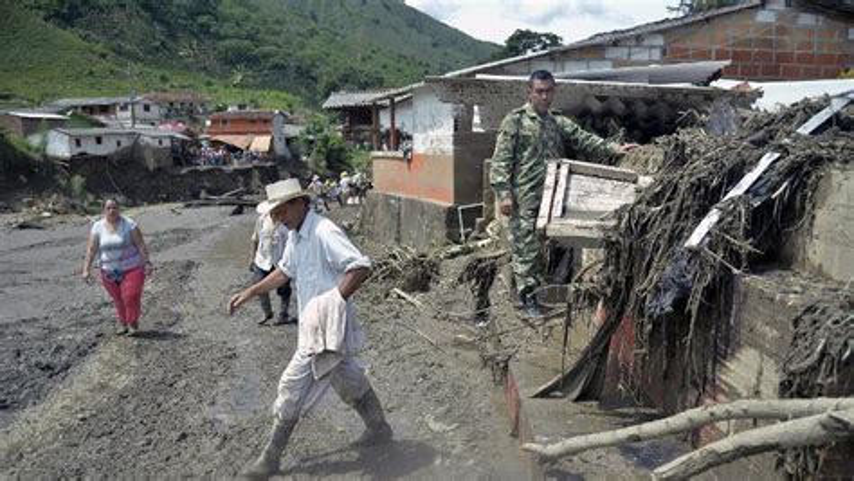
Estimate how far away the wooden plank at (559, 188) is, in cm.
487.1
